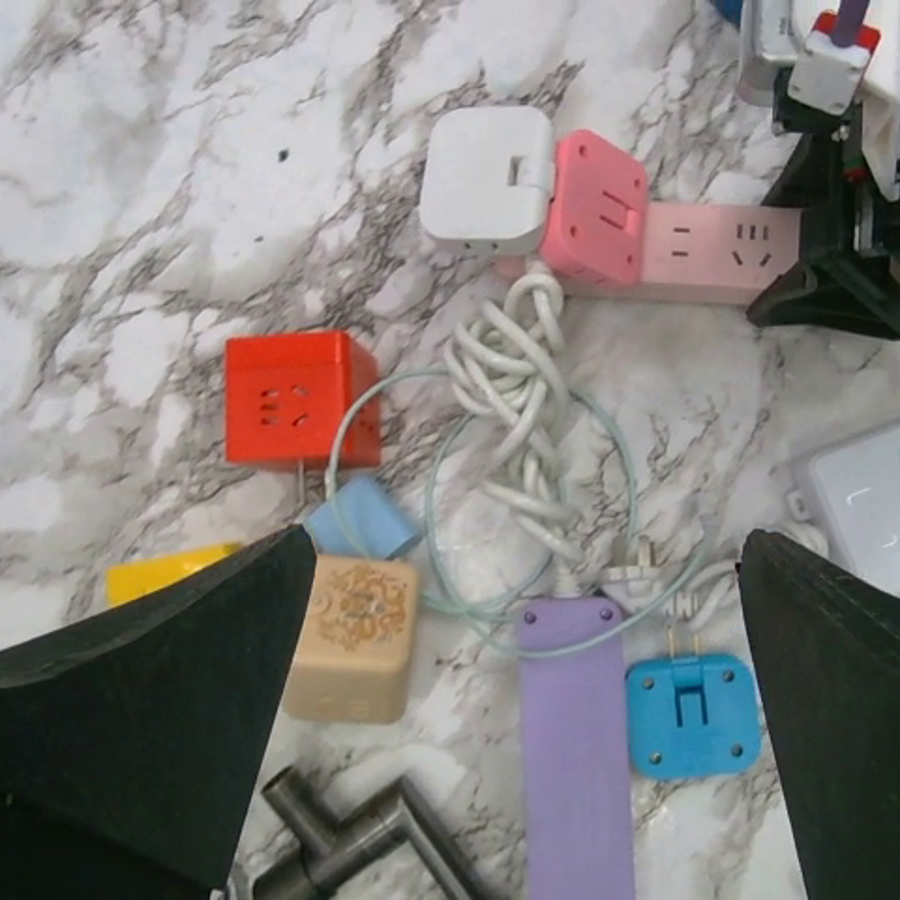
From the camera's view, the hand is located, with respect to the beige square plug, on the right.
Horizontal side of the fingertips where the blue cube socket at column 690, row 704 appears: right
